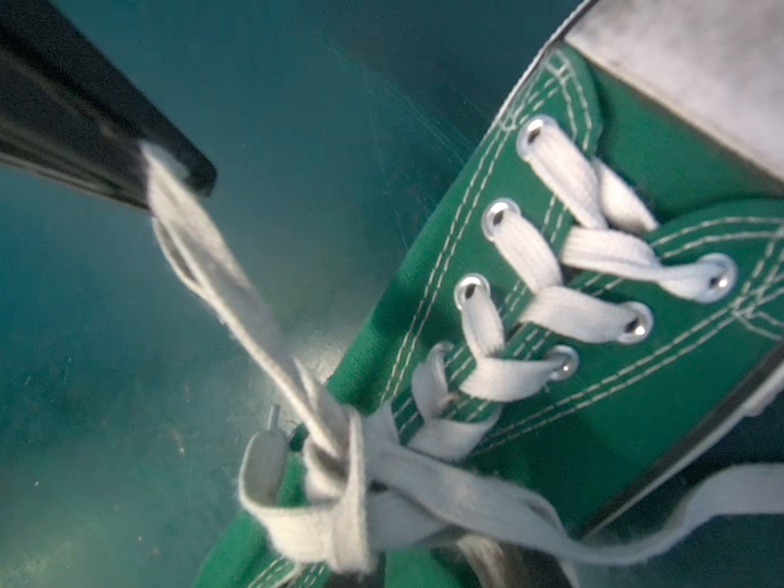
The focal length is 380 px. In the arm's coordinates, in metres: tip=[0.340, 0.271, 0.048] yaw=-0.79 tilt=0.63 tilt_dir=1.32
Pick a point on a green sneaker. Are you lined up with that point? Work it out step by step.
Green sneaker: at (671, 218)
Where the gripper would land if it went straight down: (468, 475)
Gap right in the picture ≈ 0.053 m
Gap up in the picture ≈ 0.065 m
Picture right, in the arm's axes = (cos(yaw), sin(yaw)) = (cos(-0.79), sin(-0.79)) = (0.704, -0.710)
Picture up, in the arm's axes = (-sin(yaw), cos(yaw)) = (0.710, 0.704)
Move = gap right * picture right + gap up * picture up = 0.053 * (0.704, -0.710) + 0.065 * (0.710, 0.704) = (0.083, 0.008) m
Goal = tip + move = (0.340, 0.271) + (0.083, 0.008) = (0.423, 0.279) m
Length of the move = sqrt(0.083^2 + 0.008^2) = 0.083 m
Lined up (within 0.02 m)? 0.083 >= 0.02, so no
